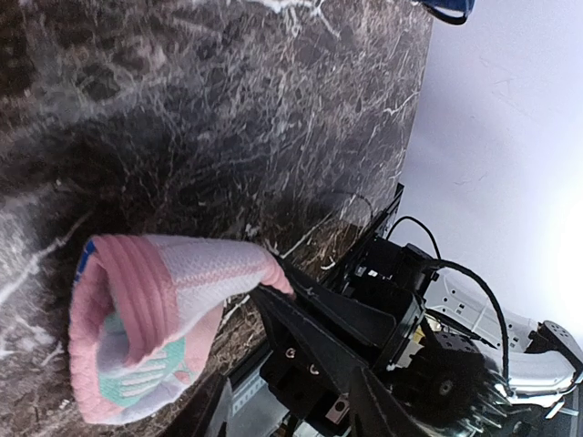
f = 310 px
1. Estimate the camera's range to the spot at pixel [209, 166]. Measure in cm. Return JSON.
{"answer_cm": 17.1}
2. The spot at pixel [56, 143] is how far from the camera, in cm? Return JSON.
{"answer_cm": 9.5}
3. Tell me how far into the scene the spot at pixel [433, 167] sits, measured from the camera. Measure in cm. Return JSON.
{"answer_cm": 62.2}
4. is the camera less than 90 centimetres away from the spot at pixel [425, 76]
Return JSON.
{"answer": true}
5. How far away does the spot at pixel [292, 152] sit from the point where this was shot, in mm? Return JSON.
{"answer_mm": 237}
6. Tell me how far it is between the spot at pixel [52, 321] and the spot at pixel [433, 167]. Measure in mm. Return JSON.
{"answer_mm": 687}
